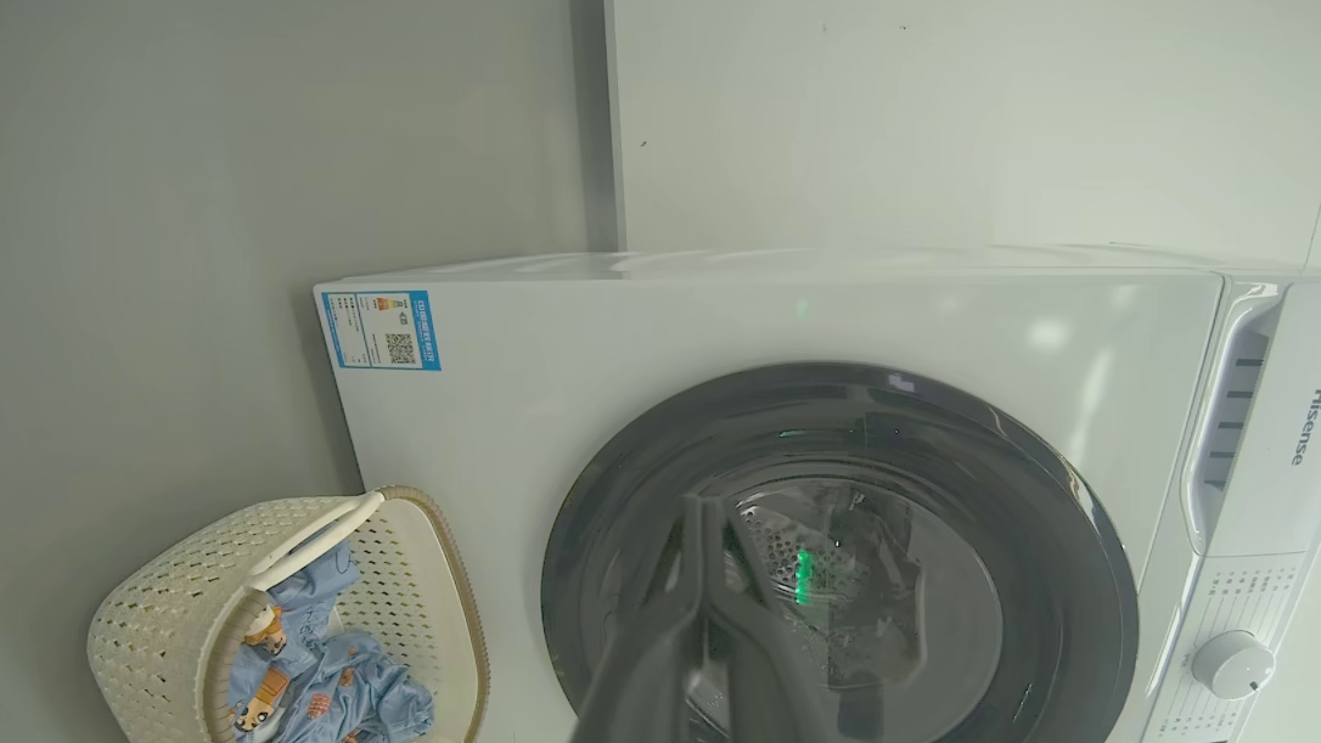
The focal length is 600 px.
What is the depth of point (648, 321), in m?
0.410
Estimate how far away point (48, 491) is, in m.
0.317
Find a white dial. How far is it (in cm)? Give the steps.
Pixel: (1234, 664)
Edges: (1209, 689), (1256, 638)
Size in the image = sqrt((1256 - 1209)^2 + (689 - 638)^2) = 69 px
True size ≈ 4.8 cm
Distance = focal length * true size / size in the image = 600 * 4.8 / 69 = 41.7 cm
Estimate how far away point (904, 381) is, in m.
0.385
